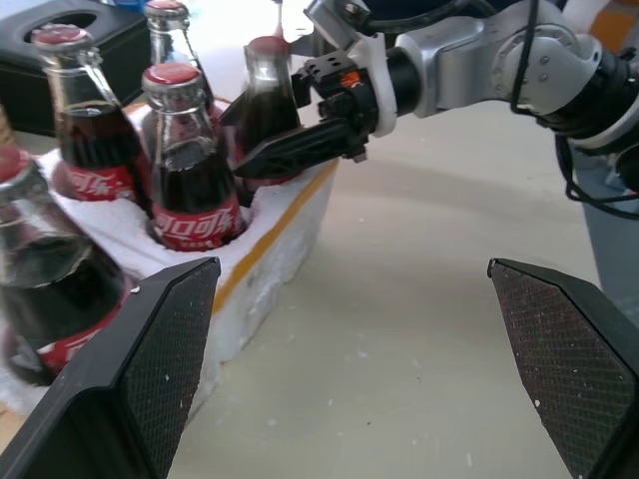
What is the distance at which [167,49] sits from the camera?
271 mm

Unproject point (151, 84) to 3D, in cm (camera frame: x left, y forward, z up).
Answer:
(8.0, 18.6, 7.4)

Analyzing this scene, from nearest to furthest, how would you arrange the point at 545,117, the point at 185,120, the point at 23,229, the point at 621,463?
the point at 621,463, the point at 23,229, the point at 185,120, the point at 545,117

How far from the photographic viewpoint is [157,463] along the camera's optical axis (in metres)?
0.07

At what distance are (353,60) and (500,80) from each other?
98 millimetres

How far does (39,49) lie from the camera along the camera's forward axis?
0.20 meters

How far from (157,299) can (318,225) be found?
0.27 m

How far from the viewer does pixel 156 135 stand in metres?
0.20

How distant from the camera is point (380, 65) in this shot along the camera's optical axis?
0.805ft

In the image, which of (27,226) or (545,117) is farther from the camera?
(545,117)

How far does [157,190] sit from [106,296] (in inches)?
2.72

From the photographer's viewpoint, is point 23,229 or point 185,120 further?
point 185,120

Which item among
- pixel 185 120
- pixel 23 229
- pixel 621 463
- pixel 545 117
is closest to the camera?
pixel 621 463

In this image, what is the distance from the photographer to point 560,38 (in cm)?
24.3

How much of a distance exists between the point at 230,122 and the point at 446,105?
153 mm

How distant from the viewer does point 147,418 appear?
62 mm

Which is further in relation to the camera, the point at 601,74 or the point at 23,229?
the point at 601,74

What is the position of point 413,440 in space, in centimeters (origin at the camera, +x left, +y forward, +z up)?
(-6.1, 25.1, -12.9)

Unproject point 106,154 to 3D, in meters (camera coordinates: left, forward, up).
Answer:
(0.132, 0.242, 0.053)

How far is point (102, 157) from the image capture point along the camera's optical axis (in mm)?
241

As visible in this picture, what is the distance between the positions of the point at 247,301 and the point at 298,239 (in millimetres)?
72

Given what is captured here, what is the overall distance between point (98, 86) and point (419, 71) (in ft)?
0.65

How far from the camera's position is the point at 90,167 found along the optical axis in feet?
0.79
